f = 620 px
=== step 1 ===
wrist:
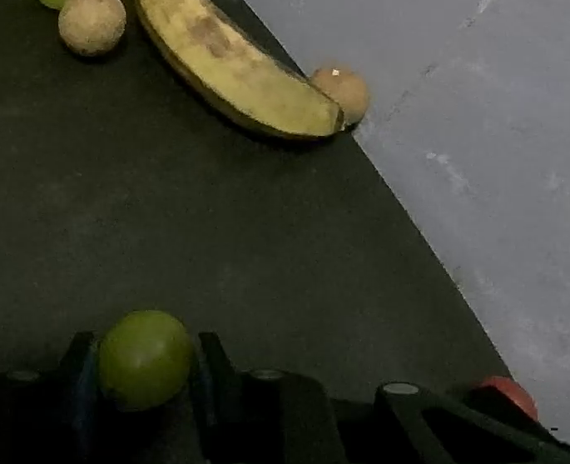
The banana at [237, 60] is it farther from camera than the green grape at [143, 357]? yes
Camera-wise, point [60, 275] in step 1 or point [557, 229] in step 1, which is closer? point [60, 275] in step 1
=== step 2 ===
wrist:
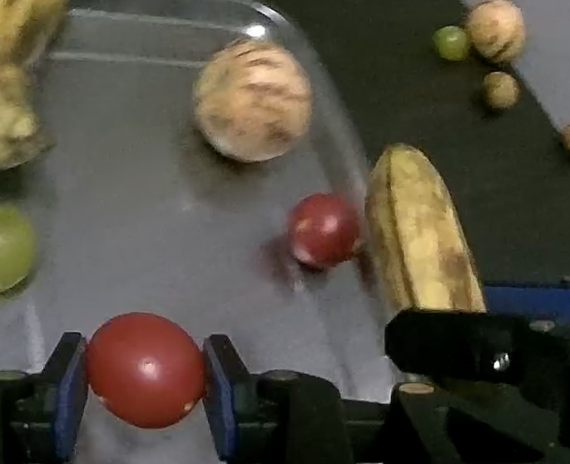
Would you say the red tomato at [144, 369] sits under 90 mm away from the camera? no
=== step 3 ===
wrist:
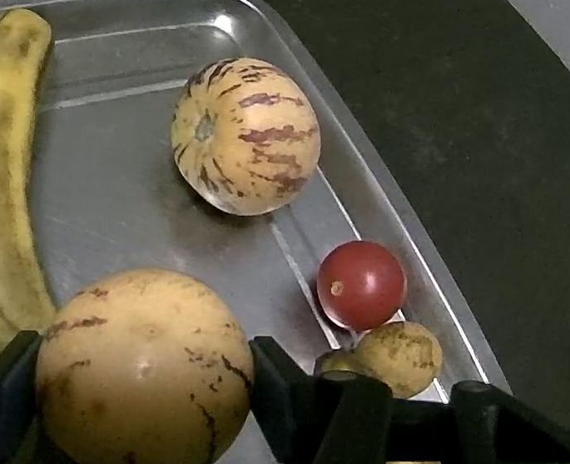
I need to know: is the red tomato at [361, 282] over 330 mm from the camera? no
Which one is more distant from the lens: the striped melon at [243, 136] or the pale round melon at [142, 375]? the striped melon
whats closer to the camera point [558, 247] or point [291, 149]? point [291, 149]
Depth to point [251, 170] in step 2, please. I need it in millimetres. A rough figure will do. 284 mm
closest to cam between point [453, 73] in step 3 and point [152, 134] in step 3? point [152, 134] in step 3
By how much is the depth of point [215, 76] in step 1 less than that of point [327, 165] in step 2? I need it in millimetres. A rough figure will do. 74 mm
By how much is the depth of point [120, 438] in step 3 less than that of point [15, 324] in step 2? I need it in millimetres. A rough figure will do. 68 mm
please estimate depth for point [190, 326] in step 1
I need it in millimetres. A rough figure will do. 195 mm
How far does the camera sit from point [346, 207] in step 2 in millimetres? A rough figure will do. 257 mm
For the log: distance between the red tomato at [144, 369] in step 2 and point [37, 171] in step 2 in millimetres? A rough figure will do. 127 mm
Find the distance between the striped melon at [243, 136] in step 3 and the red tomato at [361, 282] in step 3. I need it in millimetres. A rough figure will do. 61 mm
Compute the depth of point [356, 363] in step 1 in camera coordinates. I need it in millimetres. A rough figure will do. 220 mm
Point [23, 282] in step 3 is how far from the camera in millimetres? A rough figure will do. 156 mm
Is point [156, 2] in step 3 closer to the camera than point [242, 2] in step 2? yes
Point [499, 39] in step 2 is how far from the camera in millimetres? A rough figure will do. 444 mm
